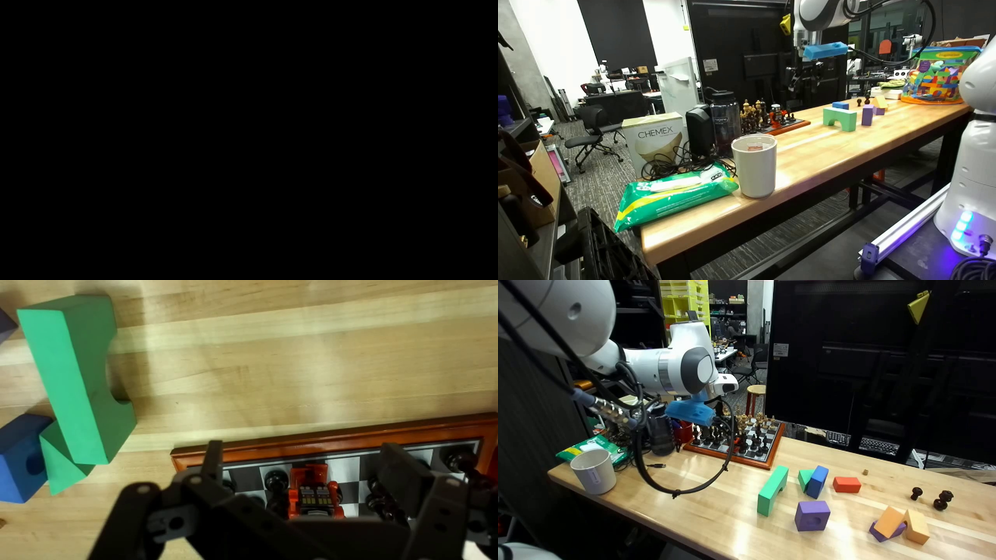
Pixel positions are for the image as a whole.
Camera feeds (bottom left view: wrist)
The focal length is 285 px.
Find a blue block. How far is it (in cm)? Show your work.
Location: (19, 464)
Edges: (18, 503), (27, 414)
Size in pixels = sqrt((27 - 18)**2 + (503 - 414)**2) = 89 px
True size ~ 10.6 cm
Distance from the camera = focal length * true size / size in pixels = 285 * 10.6 / 89 = 33.9 cm
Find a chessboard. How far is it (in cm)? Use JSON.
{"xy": [331, 446], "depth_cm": 33.4}
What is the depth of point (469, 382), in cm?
29.9
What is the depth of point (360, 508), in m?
0.38
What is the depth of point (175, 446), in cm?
36.8
